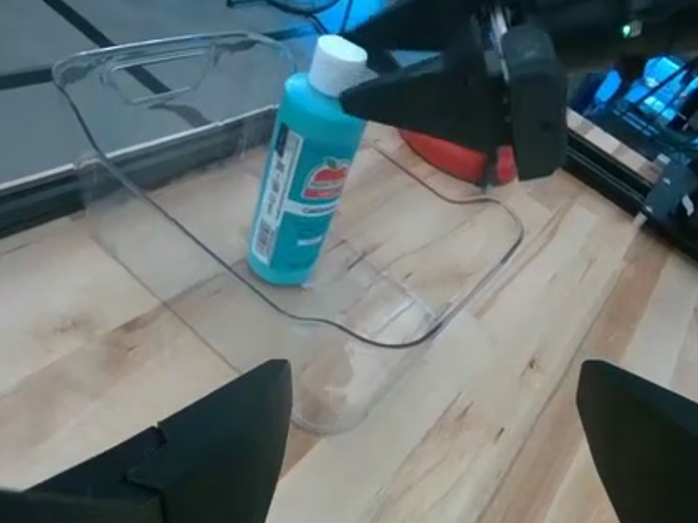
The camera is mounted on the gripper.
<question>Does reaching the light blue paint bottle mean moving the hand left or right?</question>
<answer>Left</answer>
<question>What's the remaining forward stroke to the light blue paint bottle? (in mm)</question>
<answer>215 mm</answer>
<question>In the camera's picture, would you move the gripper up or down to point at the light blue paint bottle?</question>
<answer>Up</answer>
